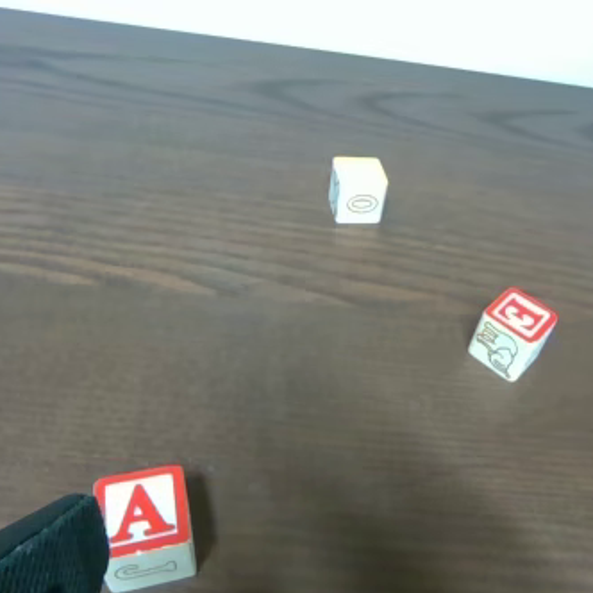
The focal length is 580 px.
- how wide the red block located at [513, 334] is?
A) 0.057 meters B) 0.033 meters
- B
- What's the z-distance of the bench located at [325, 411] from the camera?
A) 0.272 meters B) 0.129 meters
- A
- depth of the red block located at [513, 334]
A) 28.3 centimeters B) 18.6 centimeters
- A
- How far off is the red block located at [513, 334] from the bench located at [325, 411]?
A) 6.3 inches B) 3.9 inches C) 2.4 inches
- B
